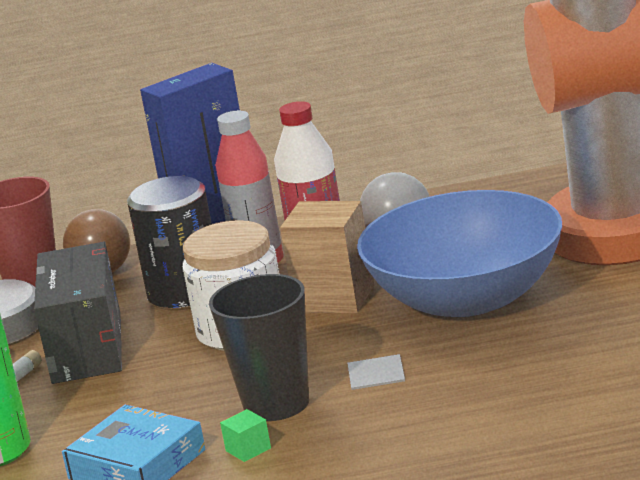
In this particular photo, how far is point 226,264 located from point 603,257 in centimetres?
35.1

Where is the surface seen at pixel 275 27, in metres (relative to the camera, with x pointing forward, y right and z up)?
(5.415, -0.117, 0.560)

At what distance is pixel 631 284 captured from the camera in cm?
185.2

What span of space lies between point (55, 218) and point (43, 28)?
138.6cm

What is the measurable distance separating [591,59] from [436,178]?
2.518 meters

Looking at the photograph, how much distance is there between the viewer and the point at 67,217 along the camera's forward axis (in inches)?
175.24

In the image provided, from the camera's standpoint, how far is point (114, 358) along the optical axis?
184.2 cm

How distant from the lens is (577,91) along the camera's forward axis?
183.3 cm

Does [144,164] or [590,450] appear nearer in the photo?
[590,450]

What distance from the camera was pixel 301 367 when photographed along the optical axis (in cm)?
171.5

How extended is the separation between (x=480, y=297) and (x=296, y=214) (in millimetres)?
202

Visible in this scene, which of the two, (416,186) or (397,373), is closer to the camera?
(397,373)

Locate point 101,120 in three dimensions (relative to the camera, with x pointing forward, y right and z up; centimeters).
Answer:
(497.2, -52.8, 28.9)

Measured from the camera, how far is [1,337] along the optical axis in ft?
5.553

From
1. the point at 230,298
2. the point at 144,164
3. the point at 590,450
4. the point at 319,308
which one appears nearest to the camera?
the point at 590,450

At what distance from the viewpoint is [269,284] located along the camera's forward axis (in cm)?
174.1

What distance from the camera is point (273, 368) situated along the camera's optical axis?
66.81 inches

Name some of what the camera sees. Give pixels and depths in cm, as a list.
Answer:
- can (166, 234): 190.8 cm
- box (134, 447): 166.2 cm
